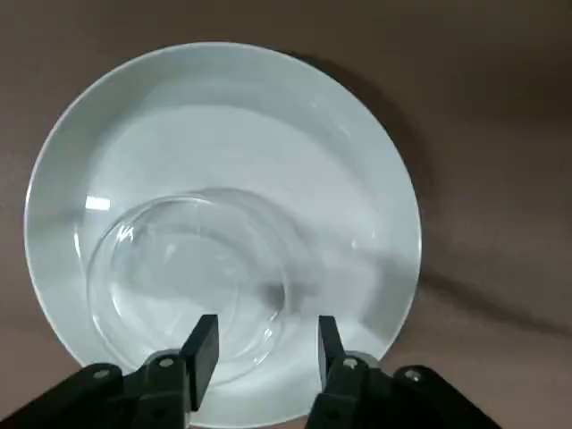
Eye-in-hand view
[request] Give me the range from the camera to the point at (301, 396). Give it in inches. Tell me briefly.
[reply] Along the camera's viewing axis, the point at (301, 396) is 7.2 in out.
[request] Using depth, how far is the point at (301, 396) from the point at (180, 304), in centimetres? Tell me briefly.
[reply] The estimated distance from the point at (180, 304) to the point at (301, 396) is 8.1 cm.
